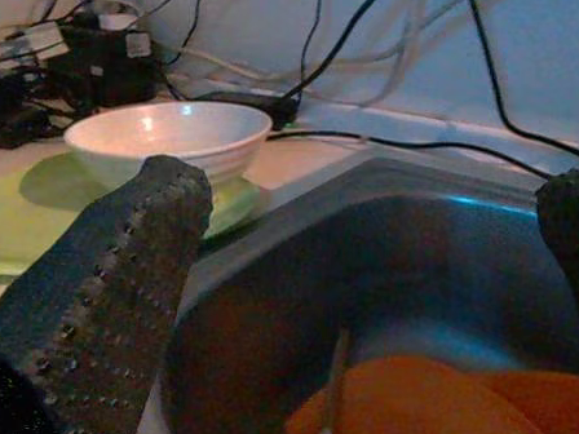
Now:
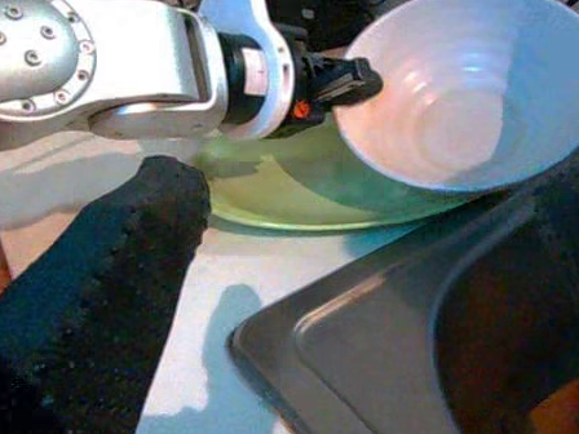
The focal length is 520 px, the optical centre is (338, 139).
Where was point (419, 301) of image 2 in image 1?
hidden
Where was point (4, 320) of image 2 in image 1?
on the gripper
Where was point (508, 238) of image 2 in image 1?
[246, 267]
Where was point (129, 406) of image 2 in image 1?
on the gripper
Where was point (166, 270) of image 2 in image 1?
on the gripper
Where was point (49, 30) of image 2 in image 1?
out of view
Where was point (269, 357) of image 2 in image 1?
out of view
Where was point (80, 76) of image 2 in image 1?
out of view
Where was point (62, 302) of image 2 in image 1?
on the gripper
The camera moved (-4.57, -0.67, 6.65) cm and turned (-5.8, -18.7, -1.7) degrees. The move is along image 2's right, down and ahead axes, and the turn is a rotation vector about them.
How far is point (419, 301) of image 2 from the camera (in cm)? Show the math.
Same point in image 1: hidden, so can't triangulate
Depth by eye ≈ 25.1 cm
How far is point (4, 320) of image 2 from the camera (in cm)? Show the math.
Same point in image 1: it moves with the camera, so can't triangulate
Depth by eye ≈ 5.8 cm
